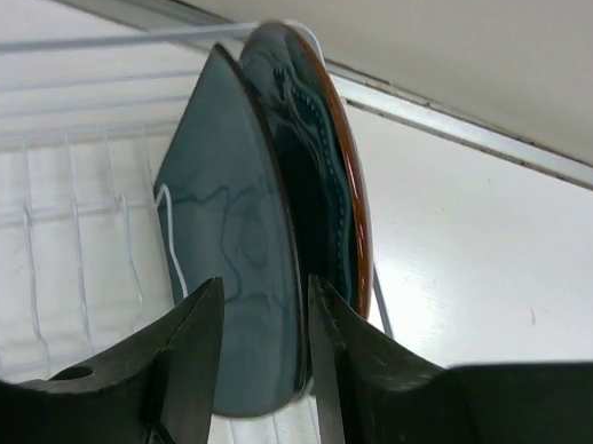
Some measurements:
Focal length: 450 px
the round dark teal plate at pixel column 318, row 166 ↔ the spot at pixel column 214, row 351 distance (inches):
3.9
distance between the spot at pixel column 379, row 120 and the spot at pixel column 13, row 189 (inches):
13.0
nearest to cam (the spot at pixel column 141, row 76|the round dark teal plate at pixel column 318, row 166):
round dark teal plate at pixel column 318, row 166
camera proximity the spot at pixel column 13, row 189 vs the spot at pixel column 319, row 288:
spot at pixel column 319, row 288
